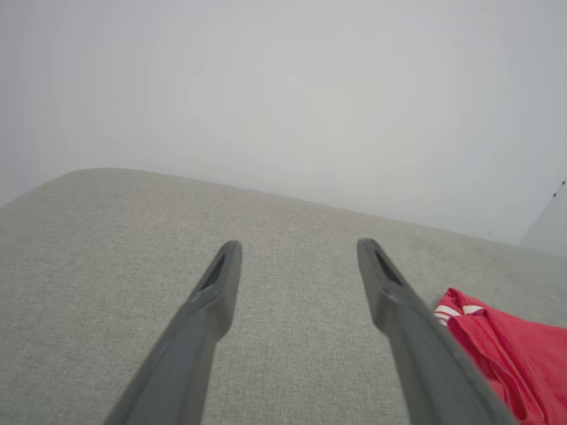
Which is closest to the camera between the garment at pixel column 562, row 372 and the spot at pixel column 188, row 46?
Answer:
The garment at pixel column 562, row 372.
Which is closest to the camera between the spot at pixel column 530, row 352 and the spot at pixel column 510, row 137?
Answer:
The spot at pixel column 530, row 352.
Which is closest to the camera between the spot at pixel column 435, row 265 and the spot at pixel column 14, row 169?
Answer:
The spot at pixel column 435, row 265.
